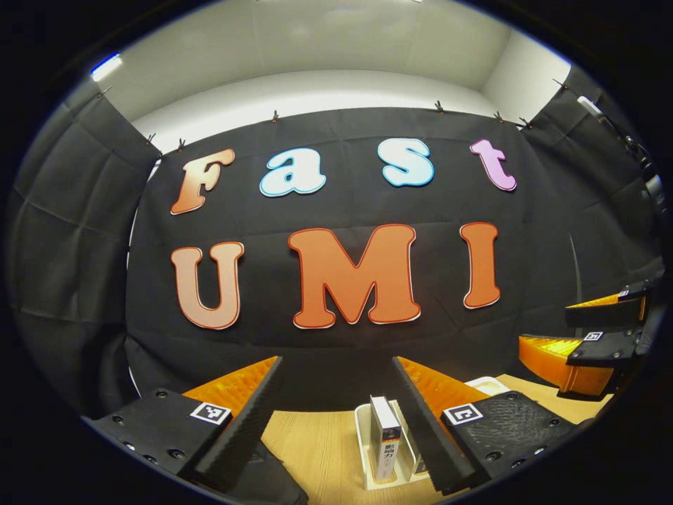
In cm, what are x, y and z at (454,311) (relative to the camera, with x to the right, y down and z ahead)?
(38.0, 21.1, 62.5)

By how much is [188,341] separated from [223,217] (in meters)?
0.54

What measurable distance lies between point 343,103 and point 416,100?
1.225 ft

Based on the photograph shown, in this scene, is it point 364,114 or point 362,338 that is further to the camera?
point 364,114

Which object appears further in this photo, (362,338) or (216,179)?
(216,179)

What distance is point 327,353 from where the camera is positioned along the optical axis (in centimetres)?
61.4

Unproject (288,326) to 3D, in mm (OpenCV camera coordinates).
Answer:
(-145, 252, 628)

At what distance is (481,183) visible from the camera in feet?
2.22

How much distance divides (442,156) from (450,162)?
1.45 inches

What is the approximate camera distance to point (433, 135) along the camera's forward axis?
0.71 meters

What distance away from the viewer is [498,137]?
2.330ft

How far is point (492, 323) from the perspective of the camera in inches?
23.89

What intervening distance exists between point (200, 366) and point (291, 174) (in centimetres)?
88.3

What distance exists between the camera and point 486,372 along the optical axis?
602mm

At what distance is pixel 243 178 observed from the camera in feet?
2.43

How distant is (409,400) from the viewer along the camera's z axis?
90 millimetres

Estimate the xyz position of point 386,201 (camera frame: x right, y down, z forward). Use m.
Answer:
(0.157, -0.182, 0.674)

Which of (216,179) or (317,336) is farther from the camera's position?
(216,179)

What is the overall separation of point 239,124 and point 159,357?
4.224ft

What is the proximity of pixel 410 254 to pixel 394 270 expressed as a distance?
0.246ft

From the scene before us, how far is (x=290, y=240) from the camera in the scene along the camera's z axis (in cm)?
65.4
